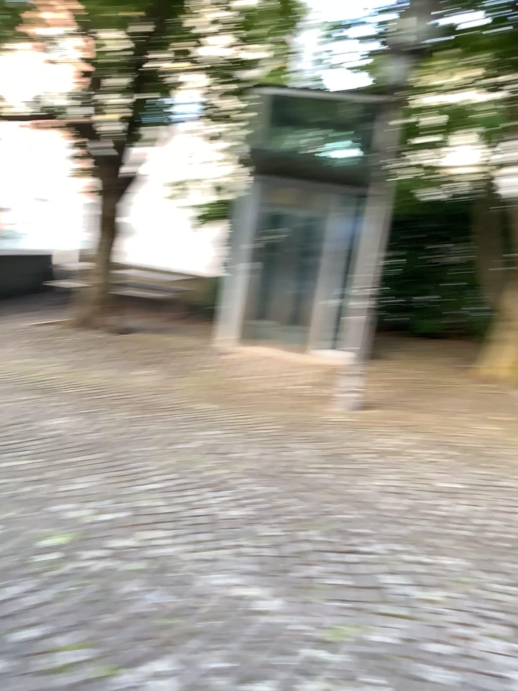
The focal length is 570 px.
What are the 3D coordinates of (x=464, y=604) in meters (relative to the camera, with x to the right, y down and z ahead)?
(0.78, 1.01, 2.18)

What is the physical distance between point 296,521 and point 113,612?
3.53 ft

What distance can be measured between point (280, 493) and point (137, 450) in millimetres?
1058

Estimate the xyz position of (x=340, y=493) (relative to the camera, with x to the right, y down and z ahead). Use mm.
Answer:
(458, 872, 3199)

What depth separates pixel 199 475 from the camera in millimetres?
3334

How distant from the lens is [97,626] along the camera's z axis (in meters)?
1.90

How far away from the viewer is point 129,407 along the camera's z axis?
4660 millimetres

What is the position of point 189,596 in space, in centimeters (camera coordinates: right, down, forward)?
(-25, 95, 211)

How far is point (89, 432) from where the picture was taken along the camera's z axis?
13.1 ft

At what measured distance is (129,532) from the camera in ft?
8.42

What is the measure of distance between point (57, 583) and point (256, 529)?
3.03ft

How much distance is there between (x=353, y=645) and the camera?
191cm

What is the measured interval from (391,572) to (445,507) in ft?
2.87

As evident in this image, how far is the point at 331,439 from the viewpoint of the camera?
13.8ft

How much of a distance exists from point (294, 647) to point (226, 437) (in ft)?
7.49

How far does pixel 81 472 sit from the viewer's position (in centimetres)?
324

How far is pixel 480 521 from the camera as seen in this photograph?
2971 millimetres
